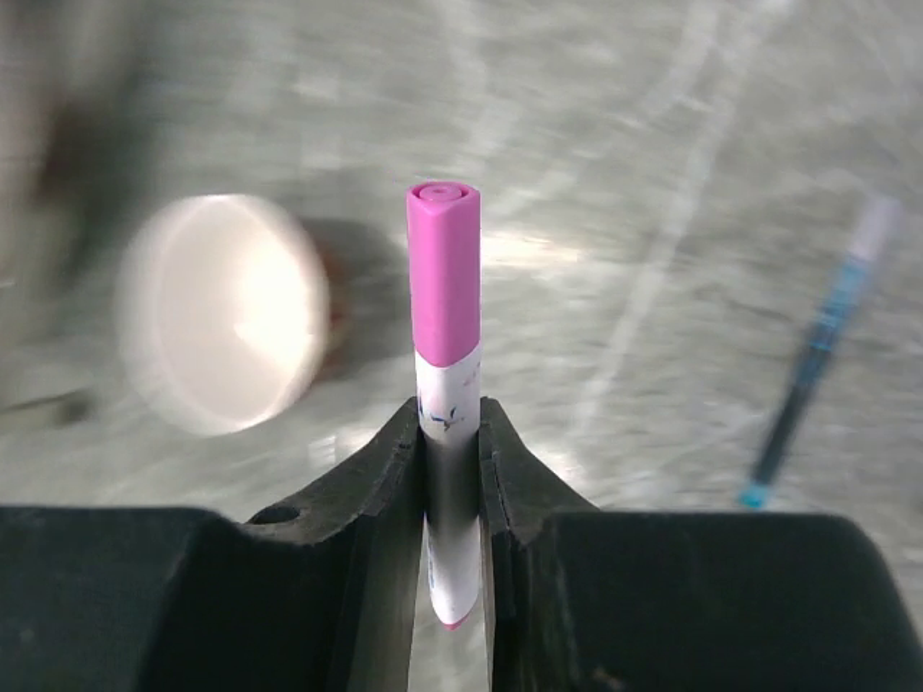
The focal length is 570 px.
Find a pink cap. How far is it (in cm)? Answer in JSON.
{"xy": [443, 209], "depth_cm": 9.4}
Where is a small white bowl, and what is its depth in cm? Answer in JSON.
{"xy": [222, 299], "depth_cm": 32.1}
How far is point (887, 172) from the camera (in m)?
0.231
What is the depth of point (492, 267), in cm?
29.5
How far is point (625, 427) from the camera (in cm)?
27.6
